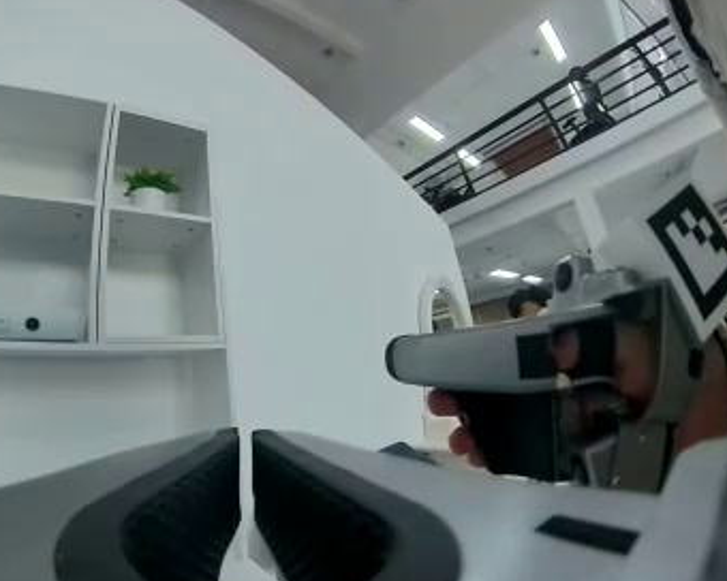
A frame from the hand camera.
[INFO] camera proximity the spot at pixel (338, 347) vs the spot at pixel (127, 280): the spot at pixel (127, 280)
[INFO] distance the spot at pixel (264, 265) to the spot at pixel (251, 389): 465 millimetres
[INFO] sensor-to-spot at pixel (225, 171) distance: 1154 millimetres
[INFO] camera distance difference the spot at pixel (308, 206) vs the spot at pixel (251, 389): 494 millimetres
